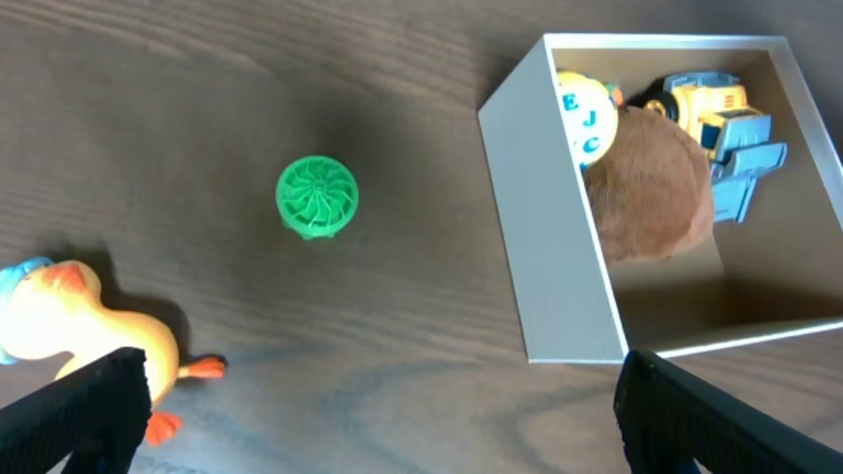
jaw tips to the box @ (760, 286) forward along the approach axis ... 22 centimeters
fingertip-to-small round toy @ (586, 96) distance ... 25 centimeters
the yellow duck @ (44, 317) ahead of fingertips along the gripper's axis ... 12 centimeters
the box offset from gripper (L/R) ... right: 28 centimeters
lateral gap from the gripper to the green round toy @ (317, 191) ... left: 4 centimeters
the yellow duck left or right of hand ... left
